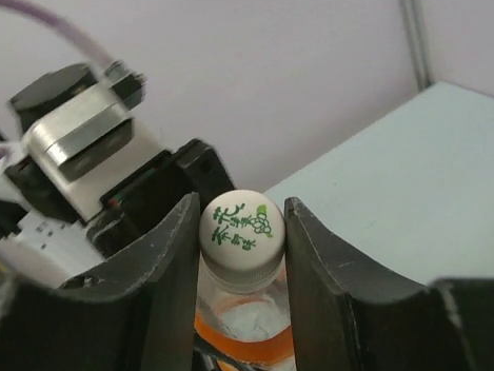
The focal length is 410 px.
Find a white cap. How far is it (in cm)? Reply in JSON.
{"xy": [240, 221], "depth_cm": 13.4}
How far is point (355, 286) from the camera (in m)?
0.07
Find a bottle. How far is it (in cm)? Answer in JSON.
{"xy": [243, 271], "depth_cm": 13.0}
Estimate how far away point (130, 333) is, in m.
0.06
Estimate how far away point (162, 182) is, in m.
0.24
